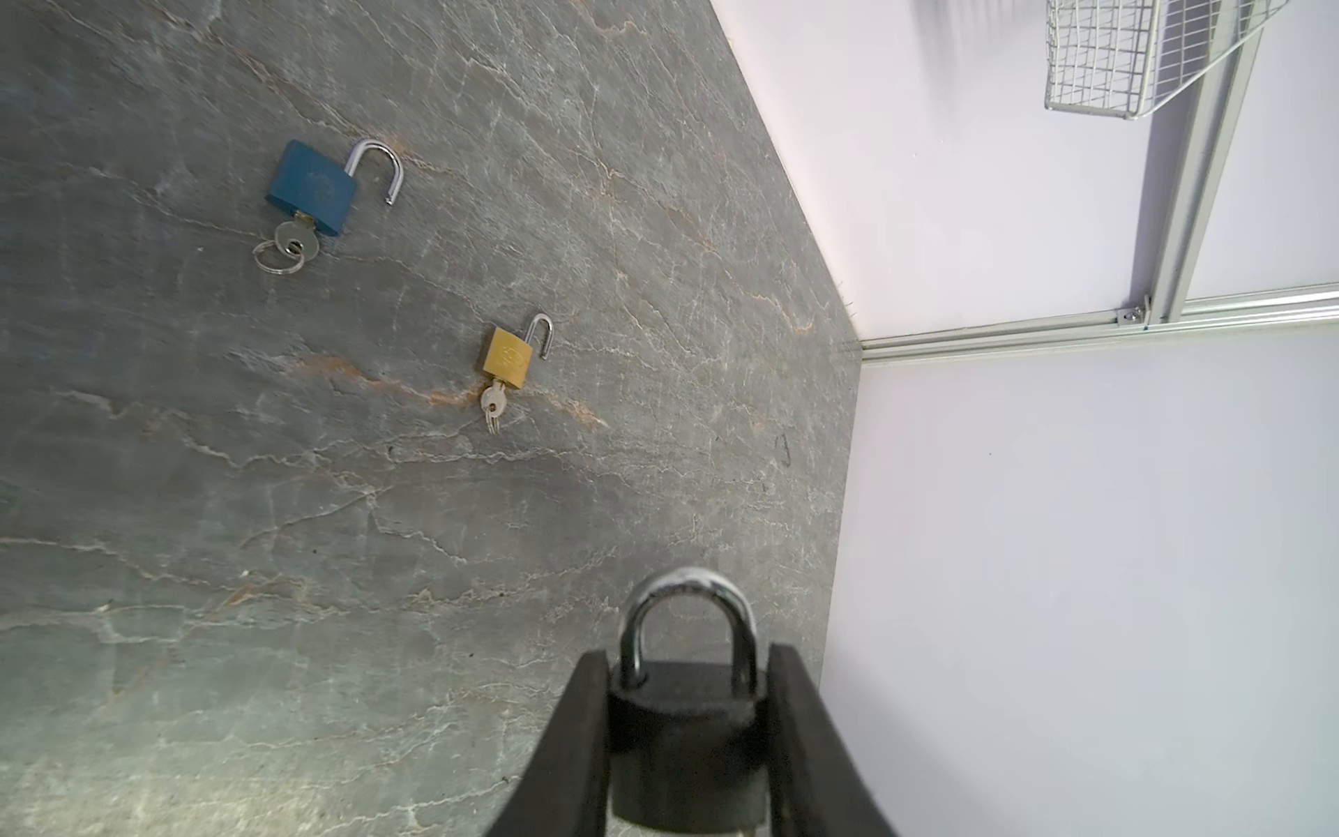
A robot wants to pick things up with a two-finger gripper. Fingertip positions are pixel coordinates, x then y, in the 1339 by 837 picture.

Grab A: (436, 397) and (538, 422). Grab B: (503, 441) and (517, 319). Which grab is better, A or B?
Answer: B

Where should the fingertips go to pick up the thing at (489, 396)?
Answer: [[459, 356], [530, 393]]

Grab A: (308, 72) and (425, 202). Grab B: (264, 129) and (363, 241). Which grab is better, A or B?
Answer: B

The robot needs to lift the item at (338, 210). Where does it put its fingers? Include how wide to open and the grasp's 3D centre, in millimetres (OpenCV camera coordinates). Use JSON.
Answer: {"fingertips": [[255, 117], [370, 248]], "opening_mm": 54, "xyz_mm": [-151, -88, 196]}

